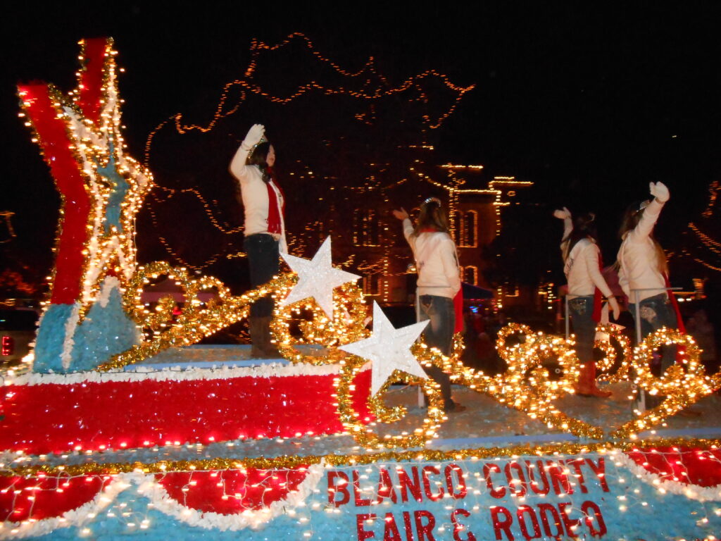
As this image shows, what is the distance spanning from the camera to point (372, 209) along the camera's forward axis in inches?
454

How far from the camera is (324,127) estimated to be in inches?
433

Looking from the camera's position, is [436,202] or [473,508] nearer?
[473,508]

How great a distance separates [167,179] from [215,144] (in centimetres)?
128

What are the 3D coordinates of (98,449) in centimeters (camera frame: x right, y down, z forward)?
(-173, 118, 367)

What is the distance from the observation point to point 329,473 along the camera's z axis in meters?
3.49

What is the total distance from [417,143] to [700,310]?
619cm

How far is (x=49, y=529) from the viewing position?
320cm

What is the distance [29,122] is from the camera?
3.88m

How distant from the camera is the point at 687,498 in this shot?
142 inches

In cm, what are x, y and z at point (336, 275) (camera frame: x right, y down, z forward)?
(-17, 3, 410)

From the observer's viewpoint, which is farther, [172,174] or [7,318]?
[172,174]

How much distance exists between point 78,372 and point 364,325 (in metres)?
1.98

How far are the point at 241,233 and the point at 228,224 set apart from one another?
33 cm

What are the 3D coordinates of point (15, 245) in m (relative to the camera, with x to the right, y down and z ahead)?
(-8.43, -0.61, 13.60)

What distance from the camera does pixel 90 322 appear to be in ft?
12.5

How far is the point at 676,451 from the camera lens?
3762mm

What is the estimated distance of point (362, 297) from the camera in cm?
412

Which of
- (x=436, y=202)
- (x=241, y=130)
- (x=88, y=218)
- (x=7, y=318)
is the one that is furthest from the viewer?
(x=241, y=130)

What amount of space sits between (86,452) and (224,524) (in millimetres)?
1116

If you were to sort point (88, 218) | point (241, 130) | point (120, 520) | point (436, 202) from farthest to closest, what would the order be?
point (241, 130), point (436, 202), point (88, 218), point (120, 520)

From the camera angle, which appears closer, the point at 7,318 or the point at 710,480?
the point at 710,480

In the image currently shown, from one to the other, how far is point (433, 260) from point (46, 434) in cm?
308
